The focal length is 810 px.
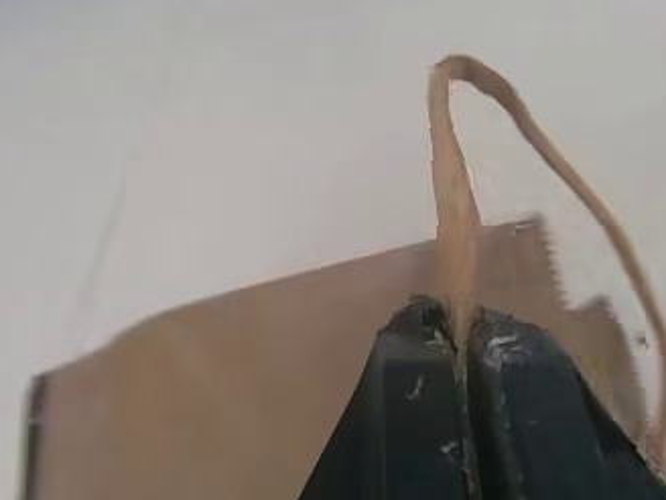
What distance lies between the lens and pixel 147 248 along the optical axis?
37.4 centimetres

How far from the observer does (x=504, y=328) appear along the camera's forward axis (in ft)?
0.271

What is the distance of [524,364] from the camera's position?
2.98 inches

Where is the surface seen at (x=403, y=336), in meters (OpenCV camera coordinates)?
(0.007, 0.009, 0.083)

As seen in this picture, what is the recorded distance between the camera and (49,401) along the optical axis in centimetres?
33.0

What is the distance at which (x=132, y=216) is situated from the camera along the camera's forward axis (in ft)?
1.296

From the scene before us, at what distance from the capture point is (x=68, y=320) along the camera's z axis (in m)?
0.360

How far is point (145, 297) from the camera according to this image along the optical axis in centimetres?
35.2

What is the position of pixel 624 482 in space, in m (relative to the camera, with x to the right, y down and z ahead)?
(0.024, 0.019, 0.064)

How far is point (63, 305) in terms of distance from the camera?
36.8 cm

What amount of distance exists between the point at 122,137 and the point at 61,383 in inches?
6.33

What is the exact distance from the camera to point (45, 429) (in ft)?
1.051

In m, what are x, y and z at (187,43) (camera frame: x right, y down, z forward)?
(-0.087, -0.123, 0.491)
